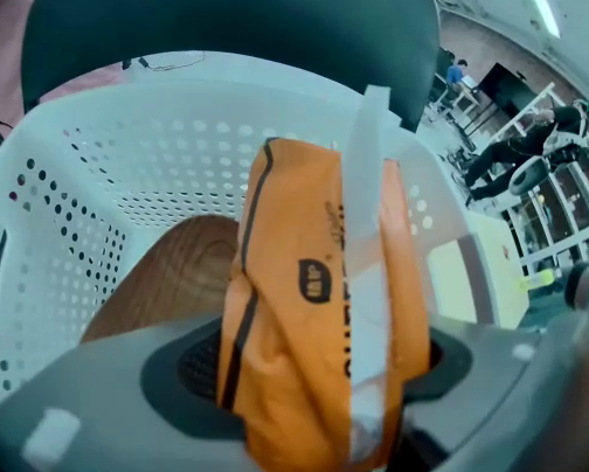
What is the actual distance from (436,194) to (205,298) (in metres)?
0.263

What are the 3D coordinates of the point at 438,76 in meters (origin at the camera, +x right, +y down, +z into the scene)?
(1.737, -1.942, 1.220)

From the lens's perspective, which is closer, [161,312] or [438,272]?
[161,312]

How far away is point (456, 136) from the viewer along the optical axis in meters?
2.106

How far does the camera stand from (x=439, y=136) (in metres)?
1.751

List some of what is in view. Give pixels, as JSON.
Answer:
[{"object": "basket", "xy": [71, 213]}, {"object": "upright orange bag", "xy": [298, 307]}]

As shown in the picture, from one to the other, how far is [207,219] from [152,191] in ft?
0.228

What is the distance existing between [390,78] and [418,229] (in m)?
0.142

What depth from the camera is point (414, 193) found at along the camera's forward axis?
127 millimetres

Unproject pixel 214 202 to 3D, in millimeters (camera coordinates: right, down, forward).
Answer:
(-86, -34, 179)

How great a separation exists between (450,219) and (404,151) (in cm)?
6.5

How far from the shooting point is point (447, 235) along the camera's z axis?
3.99 inches

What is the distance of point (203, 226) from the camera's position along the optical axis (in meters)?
0.201

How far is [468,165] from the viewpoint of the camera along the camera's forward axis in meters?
1.514

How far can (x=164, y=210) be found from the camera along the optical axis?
0.181 metres

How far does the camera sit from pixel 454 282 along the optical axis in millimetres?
312

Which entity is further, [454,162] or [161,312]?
[454,162]

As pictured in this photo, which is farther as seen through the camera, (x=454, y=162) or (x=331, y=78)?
(x=454, y=162)
